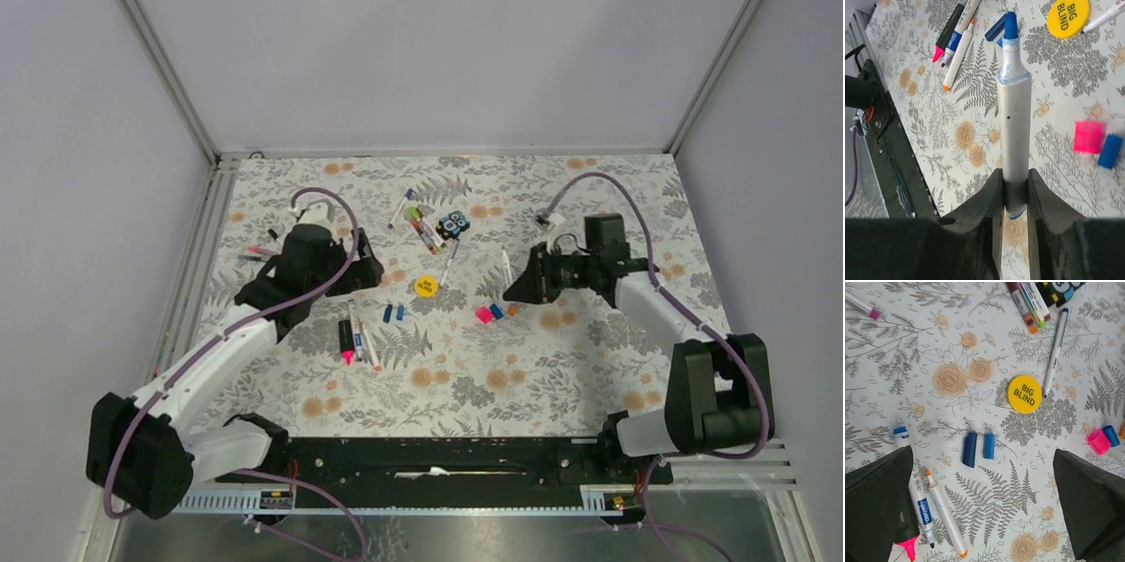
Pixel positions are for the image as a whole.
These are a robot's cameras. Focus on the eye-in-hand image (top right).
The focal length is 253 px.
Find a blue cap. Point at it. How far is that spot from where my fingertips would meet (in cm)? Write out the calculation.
Where the fingertips would meet: pixel (1015, 174), depth ≈ 14.9 cm
Blue cap: pixel (1109, 151), depth ≈ 22.7 cm
Ahead = object depth - fingertip depth = 22.7 - 14.9 = 7.8 cm
Right of the fingertips ≈ 8.4 cm
Down from the fingertips ≈ -1.1 cm
Total distance = sqrt(ahead^2 + right^2 + down^2) = sqrt(7.8^2 + 8.4^2 + (-1.1)^2) = 11.5 cm
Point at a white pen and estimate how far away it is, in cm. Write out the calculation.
Pixel: (1012, 111)
Opposite edges: (999, 116), (1030, 114)
Apparent span = sqrt((1030 - 999)^2 + (116 - 114)^2) = 31 px
Actual span ≈ 1.2 cm
Distance from the camera = focal length * actual span / apparent span = 253 * 1.2 / 31 = 9.8 cm
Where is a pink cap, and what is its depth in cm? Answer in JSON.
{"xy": [1089, 138], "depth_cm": 23.9}
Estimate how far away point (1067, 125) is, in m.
0.269
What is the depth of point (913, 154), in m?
0.439
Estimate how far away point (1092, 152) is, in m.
0.239
